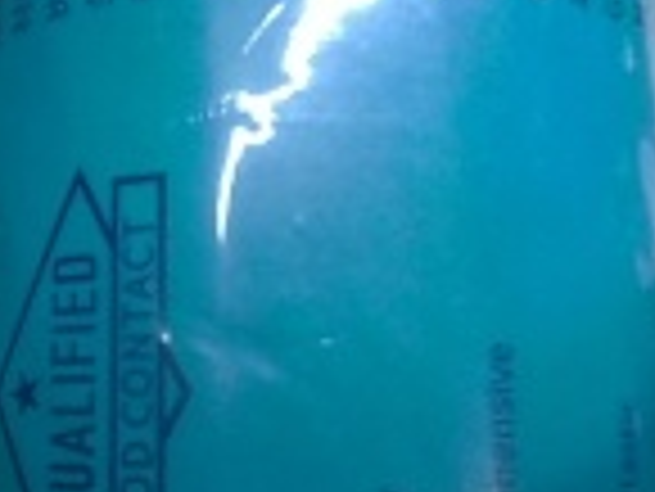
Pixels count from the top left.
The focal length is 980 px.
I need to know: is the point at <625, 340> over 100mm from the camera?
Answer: nope
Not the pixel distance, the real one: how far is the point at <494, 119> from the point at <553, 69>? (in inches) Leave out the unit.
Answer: 0.3
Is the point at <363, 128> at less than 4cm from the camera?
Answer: nope
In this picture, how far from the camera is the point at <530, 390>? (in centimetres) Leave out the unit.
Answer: 7.1
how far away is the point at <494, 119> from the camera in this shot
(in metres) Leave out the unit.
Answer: 0.074
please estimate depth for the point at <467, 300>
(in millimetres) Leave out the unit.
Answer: 71
